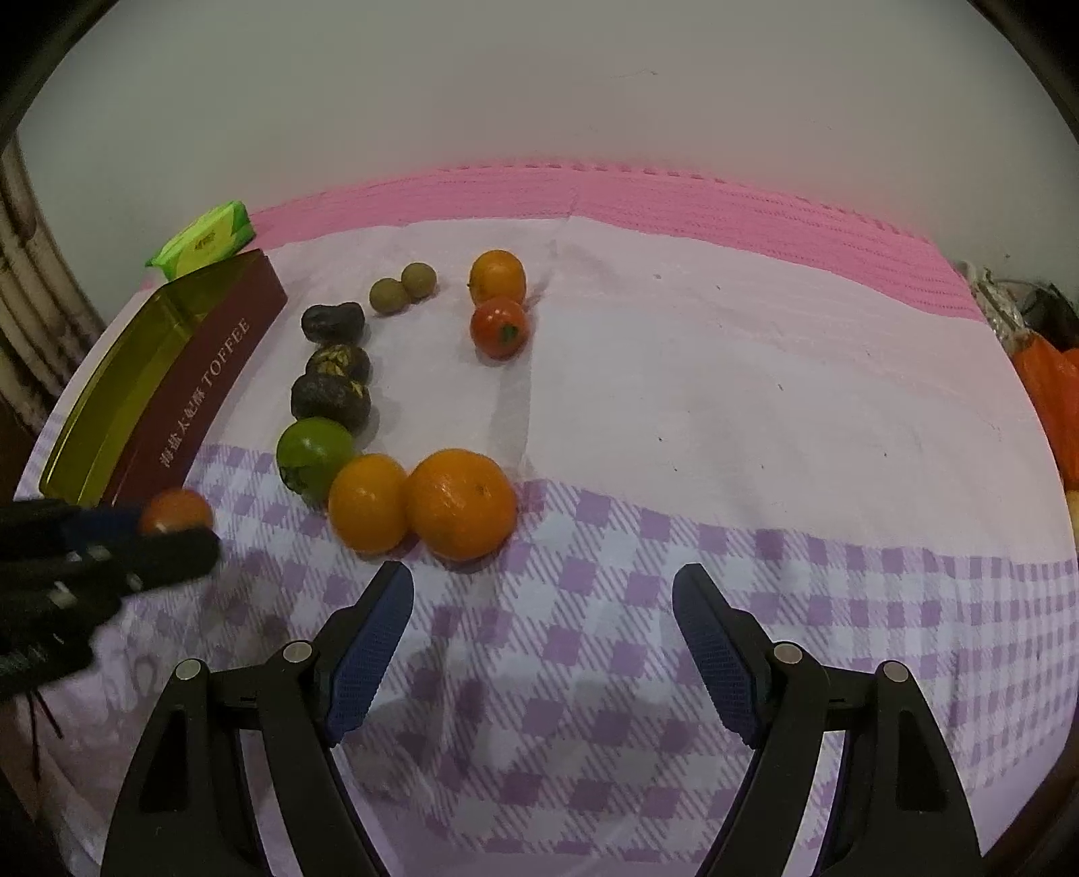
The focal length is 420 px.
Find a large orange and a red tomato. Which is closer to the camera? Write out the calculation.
Large orange: pixel (462, 500), depth ≈ 14.0 cm
Red tomato: pixel (500, 324), depth ≈ 19.9 cm
Depths: 14.0 < 19.9
Answer: large orange
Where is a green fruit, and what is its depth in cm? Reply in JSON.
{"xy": [316, 446], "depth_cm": 15.8}
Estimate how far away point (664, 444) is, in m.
0.183
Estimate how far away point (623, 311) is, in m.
0.230
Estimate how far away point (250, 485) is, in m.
0.183
